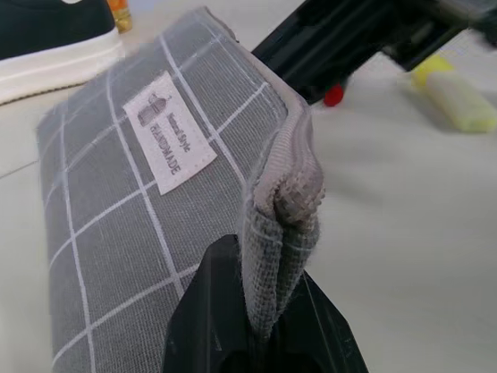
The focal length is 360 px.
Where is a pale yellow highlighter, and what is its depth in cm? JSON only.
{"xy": [454, 87], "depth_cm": 27.3}
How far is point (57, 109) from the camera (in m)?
0.20
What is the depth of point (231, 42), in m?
0.14
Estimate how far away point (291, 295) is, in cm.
6.4
